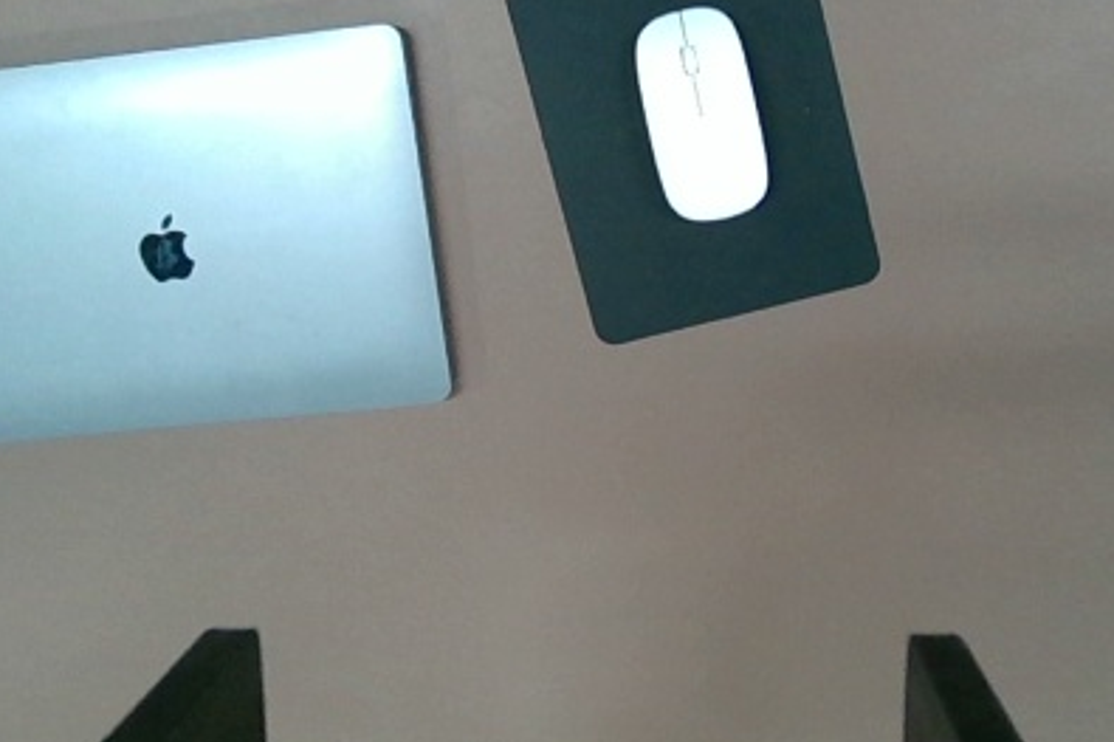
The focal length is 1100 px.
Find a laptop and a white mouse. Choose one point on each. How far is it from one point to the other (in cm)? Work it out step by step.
Laptop: at (181, 235), depth ≈ 60.9 cm
White mouse: at (695, 88), depth ≈ 57.1 cm
Offset across the image ≈ 29.5 cm
Depth offset = 60.9 - 57.1 = 3.8 cm
Straight-line distance = √(offset across the image² + depth offset²) = √(29.5² + 3.8²) = 29.7 cm
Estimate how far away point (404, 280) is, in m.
0.609
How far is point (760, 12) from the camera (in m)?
0.585
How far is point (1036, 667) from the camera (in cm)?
64.6
